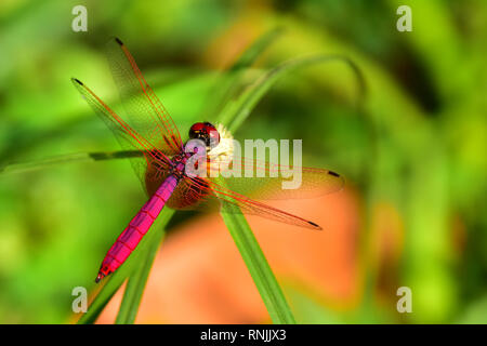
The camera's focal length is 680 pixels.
The dragonfly seen at [175, 159] is at a depth of 12.4 cm.
